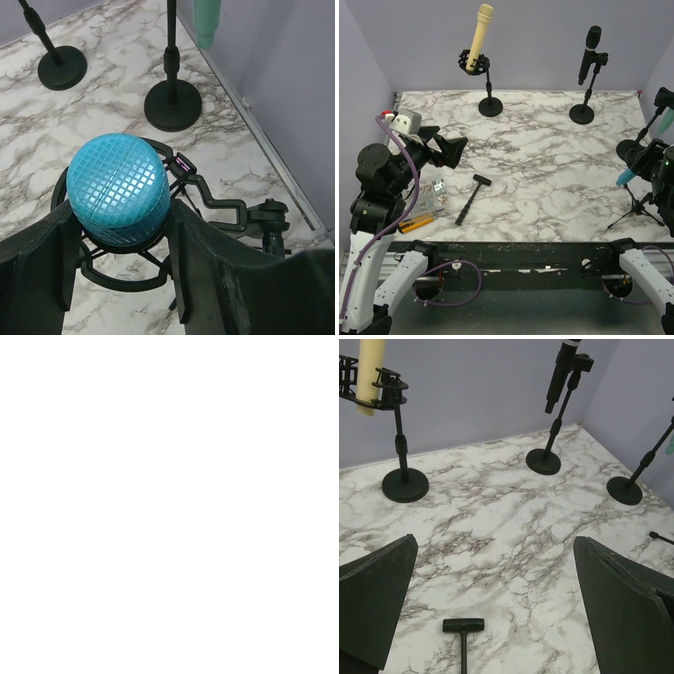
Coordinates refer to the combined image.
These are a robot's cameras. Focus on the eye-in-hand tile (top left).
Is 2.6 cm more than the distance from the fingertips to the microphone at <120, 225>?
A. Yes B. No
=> B. No
